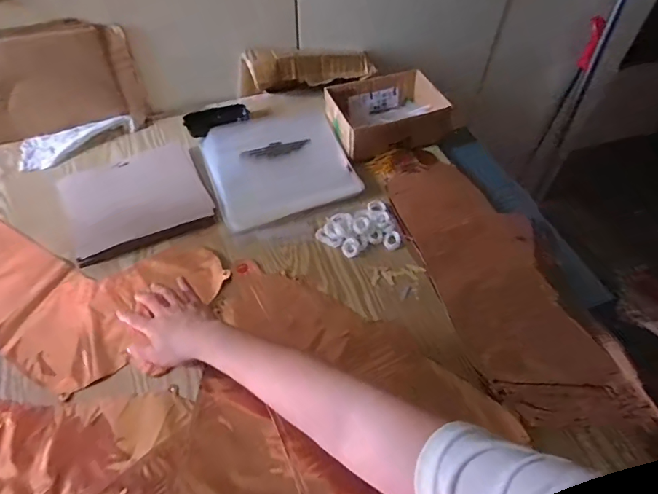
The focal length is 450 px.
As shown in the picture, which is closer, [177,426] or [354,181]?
[177,426]

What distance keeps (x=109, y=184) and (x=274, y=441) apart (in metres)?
0.47

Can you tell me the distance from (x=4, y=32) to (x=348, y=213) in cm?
57.1

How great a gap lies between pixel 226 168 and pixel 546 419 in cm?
58.1

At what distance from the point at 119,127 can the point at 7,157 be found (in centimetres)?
18.5

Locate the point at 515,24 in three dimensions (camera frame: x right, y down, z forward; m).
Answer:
(0.447, -0.532, 1.069)

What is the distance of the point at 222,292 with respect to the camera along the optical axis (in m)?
0.62

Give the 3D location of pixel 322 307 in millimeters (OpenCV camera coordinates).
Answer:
(-8, 82, 612)

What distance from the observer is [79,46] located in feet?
2.34

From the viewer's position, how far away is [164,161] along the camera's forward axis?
0.75m

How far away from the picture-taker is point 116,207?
691mm

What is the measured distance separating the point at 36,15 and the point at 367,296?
63.1cm

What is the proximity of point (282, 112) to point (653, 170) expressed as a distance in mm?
582

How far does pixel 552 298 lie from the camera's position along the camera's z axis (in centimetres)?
64.7

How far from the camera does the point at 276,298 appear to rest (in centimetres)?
62.0

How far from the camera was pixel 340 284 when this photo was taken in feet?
2.08

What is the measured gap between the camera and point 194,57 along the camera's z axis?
79.5 cm

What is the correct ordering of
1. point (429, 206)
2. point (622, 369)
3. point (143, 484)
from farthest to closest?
point (429, 206) > point (622, 369) > point (143, 484)

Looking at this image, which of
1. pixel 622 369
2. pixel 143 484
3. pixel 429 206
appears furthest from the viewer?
pixel 429 206

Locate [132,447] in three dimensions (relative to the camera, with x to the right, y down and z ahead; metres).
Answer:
(-0.219, 0.223, 0.502)

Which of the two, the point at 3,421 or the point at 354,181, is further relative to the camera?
the point at 354,181

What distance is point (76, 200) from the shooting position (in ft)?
2.27

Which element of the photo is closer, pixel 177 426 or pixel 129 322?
pixel 177 426
